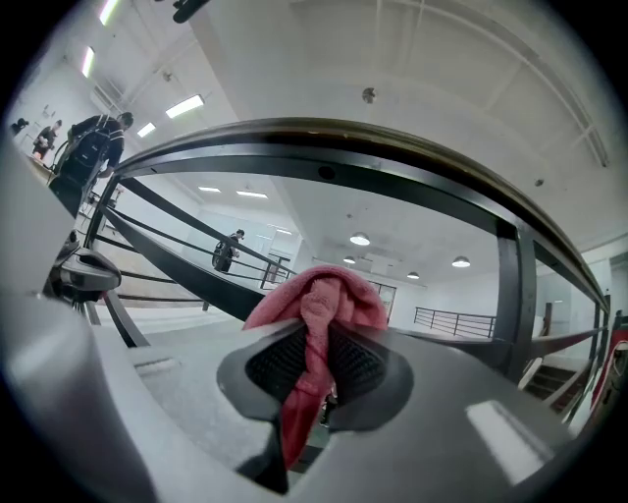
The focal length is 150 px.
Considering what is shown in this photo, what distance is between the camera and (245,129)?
0.163m

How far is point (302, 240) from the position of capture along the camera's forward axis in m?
4.777

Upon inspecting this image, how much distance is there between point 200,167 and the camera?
0.685ft

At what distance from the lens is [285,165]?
6.62 inches

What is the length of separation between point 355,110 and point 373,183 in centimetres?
214.0

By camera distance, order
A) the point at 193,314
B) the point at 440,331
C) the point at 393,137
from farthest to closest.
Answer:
1. the point at 440,331
2. the point at 193,314
3. the point at 393,137

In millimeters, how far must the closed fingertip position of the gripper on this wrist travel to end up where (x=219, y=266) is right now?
1740

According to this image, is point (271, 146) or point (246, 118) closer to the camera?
point (271, 146)

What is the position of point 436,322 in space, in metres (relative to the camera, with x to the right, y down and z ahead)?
(4.415, 2.933, 4.381)

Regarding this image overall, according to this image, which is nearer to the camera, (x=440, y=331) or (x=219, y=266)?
(x=219, y=266)

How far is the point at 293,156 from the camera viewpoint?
0.155m

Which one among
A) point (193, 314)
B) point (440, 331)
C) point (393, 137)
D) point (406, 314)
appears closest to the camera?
point (393, 137)

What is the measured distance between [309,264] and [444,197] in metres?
6.655

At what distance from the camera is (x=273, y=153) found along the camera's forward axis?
0.159 m

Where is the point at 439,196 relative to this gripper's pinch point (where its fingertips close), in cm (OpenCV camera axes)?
(14.3, -10.8, 3.1)

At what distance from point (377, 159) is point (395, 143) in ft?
0.098

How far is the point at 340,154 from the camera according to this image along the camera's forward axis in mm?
146

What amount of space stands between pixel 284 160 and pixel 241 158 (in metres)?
0.067

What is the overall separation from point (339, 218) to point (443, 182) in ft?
13.109

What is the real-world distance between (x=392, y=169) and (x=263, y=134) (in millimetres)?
163

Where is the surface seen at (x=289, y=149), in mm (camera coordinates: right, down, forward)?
(-35, -113, 155)

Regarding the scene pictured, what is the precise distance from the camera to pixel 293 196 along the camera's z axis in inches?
101.63

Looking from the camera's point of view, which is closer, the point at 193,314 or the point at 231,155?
the point at 231,155

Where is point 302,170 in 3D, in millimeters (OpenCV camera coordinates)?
(-21, -92, 169)

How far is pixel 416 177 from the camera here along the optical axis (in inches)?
5.25

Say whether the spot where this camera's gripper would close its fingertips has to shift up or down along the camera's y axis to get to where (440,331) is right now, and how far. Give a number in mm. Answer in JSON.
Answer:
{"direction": "down", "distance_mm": 3013}

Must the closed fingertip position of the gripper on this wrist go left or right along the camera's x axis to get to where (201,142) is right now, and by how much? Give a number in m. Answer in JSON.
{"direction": "left", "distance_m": 0.194}
